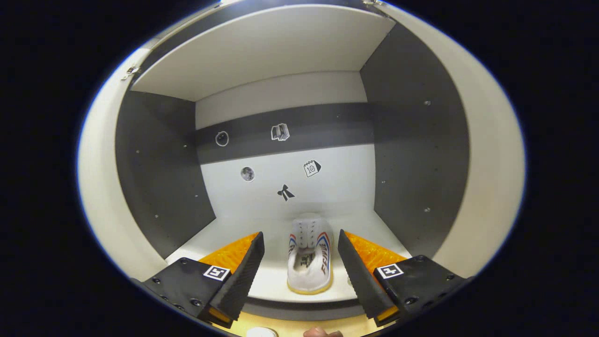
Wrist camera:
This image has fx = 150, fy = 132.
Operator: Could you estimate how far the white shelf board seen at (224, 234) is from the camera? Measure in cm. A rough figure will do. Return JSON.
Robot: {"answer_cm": 33}
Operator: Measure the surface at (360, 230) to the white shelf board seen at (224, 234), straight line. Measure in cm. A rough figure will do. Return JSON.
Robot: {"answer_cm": 34}
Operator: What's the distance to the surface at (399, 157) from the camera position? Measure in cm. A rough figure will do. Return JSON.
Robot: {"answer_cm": 22}
